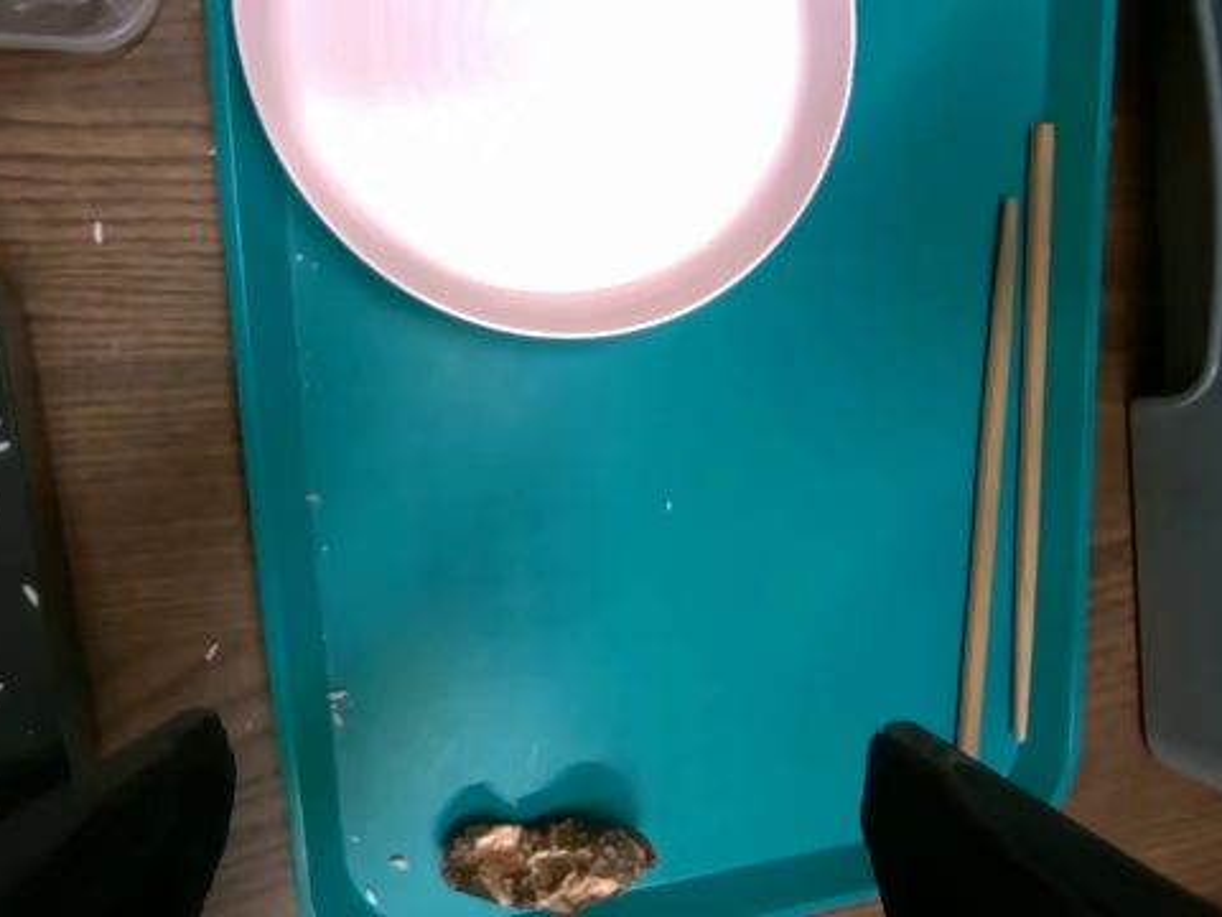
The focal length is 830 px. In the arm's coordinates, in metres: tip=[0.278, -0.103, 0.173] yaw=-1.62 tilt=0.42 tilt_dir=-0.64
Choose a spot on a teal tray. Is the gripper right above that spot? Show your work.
Teal tray: pixel (614, 538)
Going straight down, the gripper lands at: (416, 502)
Error right in the image: about 0.068 m
Error up in the image: about -0.015 m
Image right, in the arm's axes = (cos(yaw), sin(yaw)) = (cos(-1.62), sin(-1.62)) = (-0.049, -0.999)
Image up, in the arm's axes = (-sin(yaw), cos(yaw)) = (0.999, -0.049)
Move = error right * image right + error up * image up = 0.068 * (-0.049, -0.999) + (-0.015) * (0.999, -0.049) = (-0.018, -0.067) m
New position = tip + move = (0.278, -0.103) + (-0.018, -0.067) = (0.260, -0.170) m
Distance to move = sqrt((-0.018)^2 + (-0.067)^2) = 0.069 m
Lined up (within 0.02 m)? 0.069 >= 0.02, so no
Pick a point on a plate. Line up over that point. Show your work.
Plate: pixel (558, 154)
Going straight down, the gripper lands at: (416, 502)
Error right in the image: about 0.045 m
Error up in the image: about 0.110 m
Image right, in the arm's axes = (cos(yaw), sin(yaw)) = (cos(-1.62), sin(-1.62)) = (-0.049, -0.999)
Image up, in the arm's axes = (-sin(yaw), cos(yaw)) = (0.999, -0.049)
Move = error right * image right + error up * image up = 0.045 * (-0.049, -0.999) + 0.110 * (0.999, -0.049) = (0.108, -0.050) m
New position = tip + move = (0.278, -0.103) + (0.108, -0.050) = (0.386, -0.153) m
Distance to move = sqrt(0.108^2 + (-0.050)^2) = 0.119 m
Lined up before the move (within 0.02 m)? 0.119 >= 0.02, so no
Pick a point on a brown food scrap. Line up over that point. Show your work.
Brown food scrap: pixel (558, 867)
Going straight down, the gripper lands at: (416, 502)
Error right in the image: about 0.045 m
Error up in the image: about -0.121 m
Image right, in the arm's axes = (cos(yaw), sin(yaw)) = (cos(-1.62), sin(-1.62)) = (-0.049, -0.999)
Image up, in the arm's axes = (-sin(yaw), cos(yaw)) = (0.999, -0.049)
Move = error right * image right + error up * image up = 0.045 * (-0.049, -0.999) + (-0.121) * (0.999, -0.049) = (-0.123, -0.039) m
New position = tip + move = (0.278, -0.103) + (-0.123, -0.039) = (0.155, -0.142) m
Distance to move = sqrt((-0.123)^2 + (-0.039)^2) = 0.129 m
Lined up before the move (within 0.02 m)? 0.129 >= 0.02, so no
